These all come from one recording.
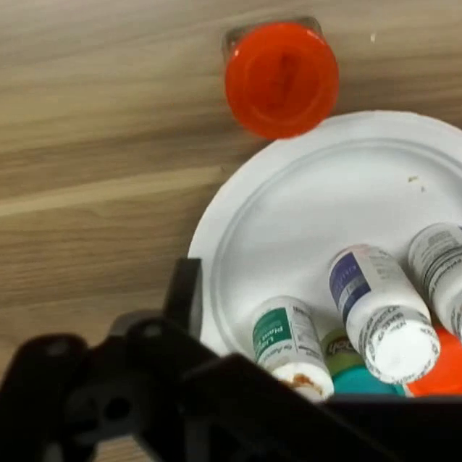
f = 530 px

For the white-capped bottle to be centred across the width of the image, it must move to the left.
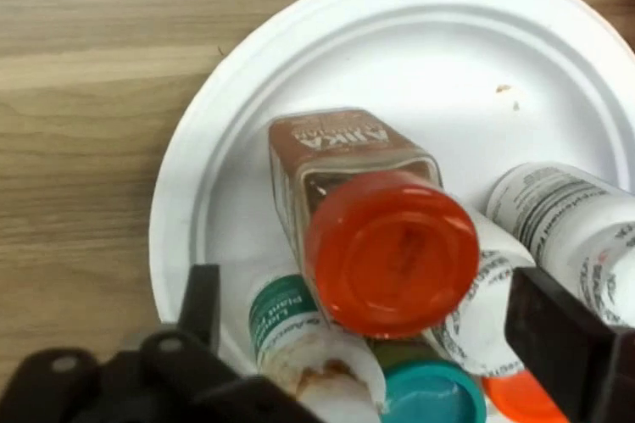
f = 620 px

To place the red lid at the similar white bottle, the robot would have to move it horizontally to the right in the image.
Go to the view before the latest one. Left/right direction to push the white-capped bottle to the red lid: left.
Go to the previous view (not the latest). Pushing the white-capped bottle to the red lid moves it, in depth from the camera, closer
